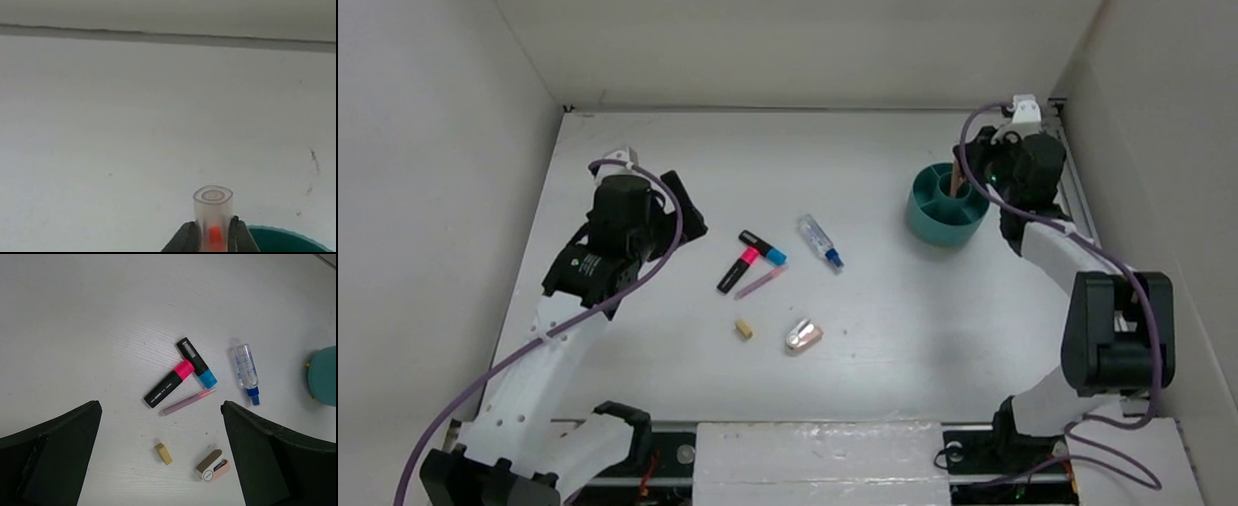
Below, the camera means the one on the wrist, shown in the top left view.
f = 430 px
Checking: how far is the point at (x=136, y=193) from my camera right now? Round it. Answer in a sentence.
The range from the camera to the point at (x=136, y=193) is 0.39 metres.

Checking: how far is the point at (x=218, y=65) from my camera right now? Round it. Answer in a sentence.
The range from the camera to the point at (x=218, y=65) is 0.45 metres.

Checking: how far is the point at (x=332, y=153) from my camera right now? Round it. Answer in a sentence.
The range from the camera to the point at (x=332, y=153) is 0.35 metres.

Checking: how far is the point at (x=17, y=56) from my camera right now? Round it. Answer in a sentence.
The range from the camera to the point at (x=17, y=56) is 0.55 metres.

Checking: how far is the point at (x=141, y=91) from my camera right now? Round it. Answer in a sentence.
The range from the camera to the point at (x=141, y=91) is 0.46 metres.

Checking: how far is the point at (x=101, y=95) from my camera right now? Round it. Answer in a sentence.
The range from the camera to the point at (x=101, y=95) is 0.47 metres.

